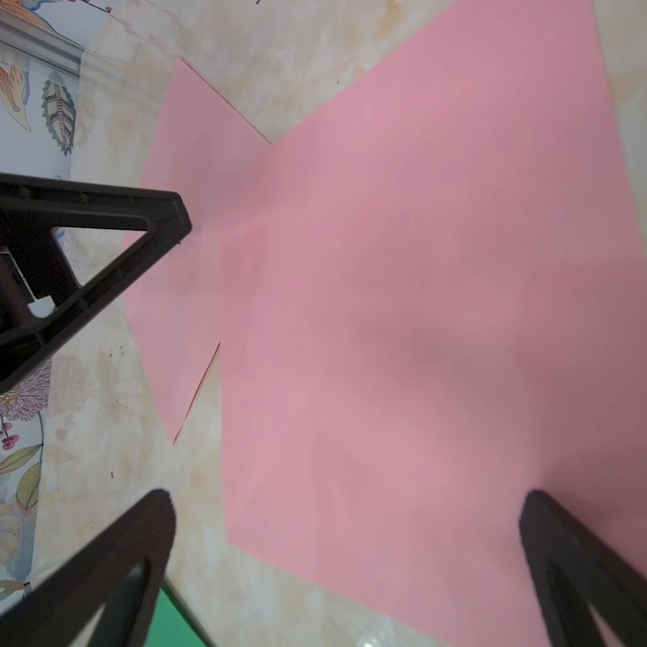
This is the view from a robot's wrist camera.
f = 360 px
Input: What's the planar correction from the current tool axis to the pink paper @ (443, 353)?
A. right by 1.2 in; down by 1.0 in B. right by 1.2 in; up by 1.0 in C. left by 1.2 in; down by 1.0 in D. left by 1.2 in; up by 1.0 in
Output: B
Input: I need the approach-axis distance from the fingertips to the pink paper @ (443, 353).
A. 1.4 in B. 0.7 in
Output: A
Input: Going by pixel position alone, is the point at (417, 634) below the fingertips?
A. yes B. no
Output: A
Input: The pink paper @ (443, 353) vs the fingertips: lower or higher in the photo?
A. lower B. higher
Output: B
